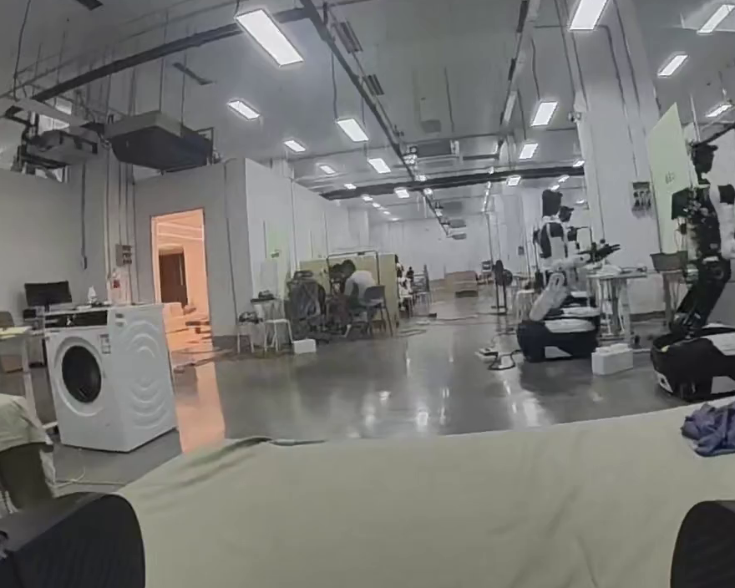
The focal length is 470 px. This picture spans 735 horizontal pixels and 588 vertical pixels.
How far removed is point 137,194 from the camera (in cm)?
756.2

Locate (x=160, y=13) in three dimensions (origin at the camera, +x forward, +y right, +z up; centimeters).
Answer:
(591.0, -320.1, 412.9)

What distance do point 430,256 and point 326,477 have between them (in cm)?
750.9

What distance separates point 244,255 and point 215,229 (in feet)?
2.273

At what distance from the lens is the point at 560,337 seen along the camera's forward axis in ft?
12.941

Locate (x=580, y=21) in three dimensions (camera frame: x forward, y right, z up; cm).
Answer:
(419.9, 225.4, 294.8)

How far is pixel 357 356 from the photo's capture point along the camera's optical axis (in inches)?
226.09

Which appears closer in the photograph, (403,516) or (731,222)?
(403,516)

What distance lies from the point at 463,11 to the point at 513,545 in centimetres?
794.0

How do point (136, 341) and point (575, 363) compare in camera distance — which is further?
point (575, 363)

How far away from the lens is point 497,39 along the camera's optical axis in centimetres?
733.5

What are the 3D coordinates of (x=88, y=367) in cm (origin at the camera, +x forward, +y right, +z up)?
(249.0, -164.4, -44.3)

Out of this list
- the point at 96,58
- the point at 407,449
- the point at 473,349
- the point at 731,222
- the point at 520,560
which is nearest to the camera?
the point at 520,560

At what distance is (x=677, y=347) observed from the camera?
91.48 inches

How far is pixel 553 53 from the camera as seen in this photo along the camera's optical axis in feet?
22.485

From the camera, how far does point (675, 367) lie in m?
2.320

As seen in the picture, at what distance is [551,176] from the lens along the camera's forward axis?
7758 mm

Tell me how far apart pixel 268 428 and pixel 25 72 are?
305.16 inches

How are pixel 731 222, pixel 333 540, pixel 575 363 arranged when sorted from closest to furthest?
pixel 333 540
pixel 731 222
pixel 575 363

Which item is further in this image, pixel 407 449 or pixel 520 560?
pixel 407 449

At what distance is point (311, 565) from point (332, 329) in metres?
6.743

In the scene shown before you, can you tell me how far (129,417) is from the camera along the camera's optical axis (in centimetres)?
251.5

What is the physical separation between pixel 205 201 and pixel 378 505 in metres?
7.504
